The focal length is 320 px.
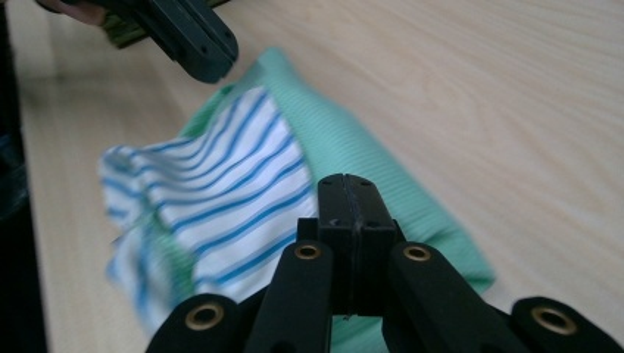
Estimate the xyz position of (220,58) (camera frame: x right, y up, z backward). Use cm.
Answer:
(-4.3, 5.6, -15.0)

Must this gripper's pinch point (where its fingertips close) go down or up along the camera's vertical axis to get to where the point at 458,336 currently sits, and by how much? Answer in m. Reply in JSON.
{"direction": "down", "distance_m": 0.017}

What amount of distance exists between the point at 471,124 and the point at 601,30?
4.87 inches

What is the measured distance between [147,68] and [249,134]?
0.15 m

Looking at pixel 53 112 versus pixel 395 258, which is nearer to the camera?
pixel 395 258

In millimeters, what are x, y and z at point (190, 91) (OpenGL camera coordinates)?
(-90, 63, -238)

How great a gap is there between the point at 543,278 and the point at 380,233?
0.341 ft

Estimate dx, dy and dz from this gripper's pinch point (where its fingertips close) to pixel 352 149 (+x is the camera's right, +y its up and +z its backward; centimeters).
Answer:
(1.2, 2.0, -4.9)

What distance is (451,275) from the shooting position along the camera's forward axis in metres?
0.06

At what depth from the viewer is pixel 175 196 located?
16.2 centimetres

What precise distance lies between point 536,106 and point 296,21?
191 mm

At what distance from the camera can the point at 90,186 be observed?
0.654 ft

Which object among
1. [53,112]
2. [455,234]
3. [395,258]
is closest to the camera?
[395,258]

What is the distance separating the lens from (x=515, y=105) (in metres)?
0.18

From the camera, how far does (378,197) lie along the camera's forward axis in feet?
0.28

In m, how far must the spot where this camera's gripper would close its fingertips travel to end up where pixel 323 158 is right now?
0.05

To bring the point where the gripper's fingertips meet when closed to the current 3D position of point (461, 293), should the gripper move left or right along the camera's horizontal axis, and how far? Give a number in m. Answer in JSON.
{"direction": "right", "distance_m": 0.018}

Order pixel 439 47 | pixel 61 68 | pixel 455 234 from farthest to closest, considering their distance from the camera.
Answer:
pixel 61 68 → pixel 439 47 → pixel 455 234

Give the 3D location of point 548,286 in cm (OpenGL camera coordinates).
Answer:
(9.7, -4.5, -13.0)

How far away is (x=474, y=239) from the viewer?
0.14m

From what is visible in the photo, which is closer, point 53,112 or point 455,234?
point 455,234

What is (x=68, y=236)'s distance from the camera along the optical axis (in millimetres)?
180

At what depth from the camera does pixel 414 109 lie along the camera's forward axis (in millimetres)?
195

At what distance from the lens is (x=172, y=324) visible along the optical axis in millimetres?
53

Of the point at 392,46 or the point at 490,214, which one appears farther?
the point at 392,46

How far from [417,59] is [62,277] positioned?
249 millimetres

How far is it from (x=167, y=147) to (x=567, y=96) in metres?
0.24
